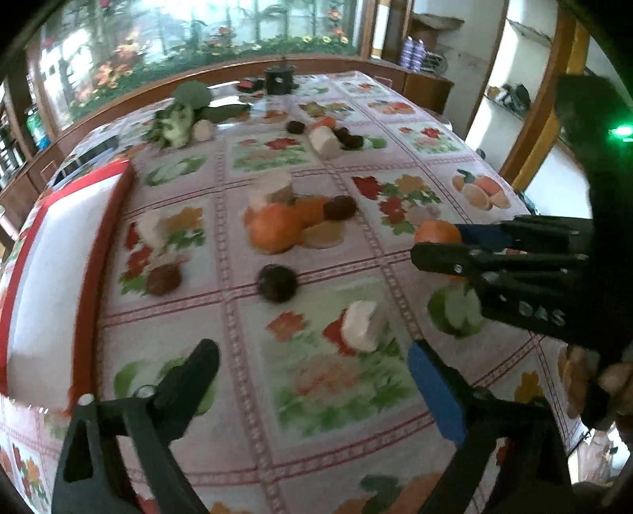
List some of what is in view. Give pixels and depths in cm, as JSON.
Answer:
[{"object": "pale cut chunk", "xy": [364, 326], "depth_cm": 13.1}]

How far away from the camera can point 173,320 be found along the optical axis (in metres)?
0.150

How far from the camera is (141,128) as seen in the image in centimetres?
32.8

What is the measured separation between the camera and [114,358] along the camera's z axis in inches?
5.04

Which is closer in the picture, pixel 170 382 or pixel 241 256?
pixel 170 382

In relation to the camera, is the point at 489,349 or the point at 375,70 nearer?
the point at 489,349

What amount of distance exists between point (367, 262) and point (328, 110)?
31.4 cm

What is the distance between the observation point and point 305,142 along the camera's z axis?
27.8 cm

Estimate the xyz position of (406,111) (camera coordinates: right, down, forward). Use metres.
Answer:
(0.170, -0.295, 0.348)

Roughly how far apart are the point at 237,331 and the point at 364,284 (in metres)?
0.095

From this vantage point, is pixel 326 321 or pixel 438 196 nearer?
pixel 326 321

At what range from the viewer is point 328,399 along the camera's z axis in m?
0.130

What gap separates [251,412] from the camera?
0.123 metres

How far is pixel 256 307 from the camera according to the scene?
0.526 feet

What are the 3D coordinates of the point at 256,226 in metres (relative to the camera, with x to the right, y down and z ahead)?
(-0.041, -0.034, 0.172)

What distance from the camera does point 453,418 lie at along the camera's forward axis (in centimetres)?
6.3

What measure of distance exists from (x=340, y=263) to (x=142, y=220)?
6.62 inches

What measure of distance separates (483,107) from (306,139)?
1.176 m
